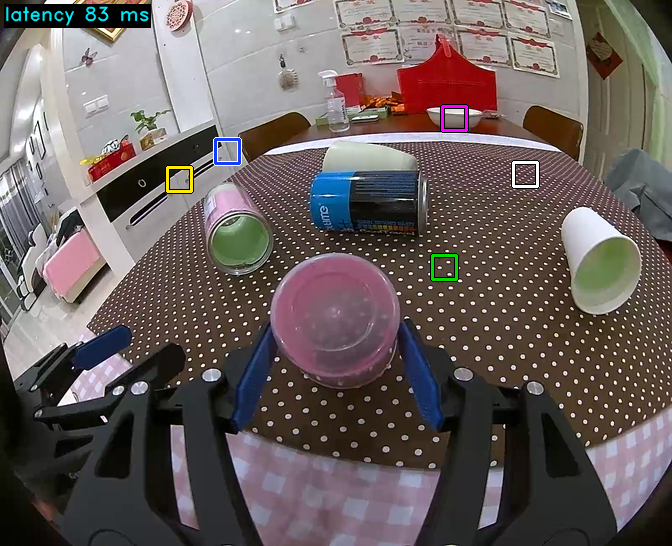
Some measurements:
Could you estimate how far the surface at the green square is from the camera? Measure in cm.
22 cm

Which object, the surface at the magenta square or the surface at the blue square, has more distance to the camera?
the surface at the blue square

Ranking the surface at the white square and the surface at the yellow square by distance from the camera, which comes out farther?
the surface at the yellow square

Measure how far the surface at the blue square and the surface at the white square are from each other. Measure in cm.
161 cm

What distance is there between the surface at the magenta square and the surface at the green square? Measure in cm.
57 cm

